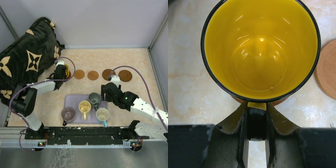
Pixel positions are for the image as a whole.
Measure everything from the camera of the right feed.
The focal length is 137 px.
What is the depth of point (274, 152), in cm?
6.1
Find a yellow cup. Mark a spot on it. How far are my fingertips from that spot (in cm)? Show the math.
Where the fingertips would meet: at (257, 101), depth ≈ 14.9 cm
Yellow cup: at (261, 49), depth ≈ 16.5 cm
Forward = object depth - fingertip depth = 16.5 - 14.9 = 1.6 cm
Right of the fingertips ≈ 0.4 cm
Down from the fingertips ≈ -6.1 cm
Straight-line distance = sqrt(forward^2 + right^2 + down^2) = sqrt(1.6^2 + 0.4^2 + (-6.1)^2) = 6.3 cm
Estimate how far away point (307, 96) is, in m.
0.19
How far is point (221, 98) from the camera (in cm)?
19.2
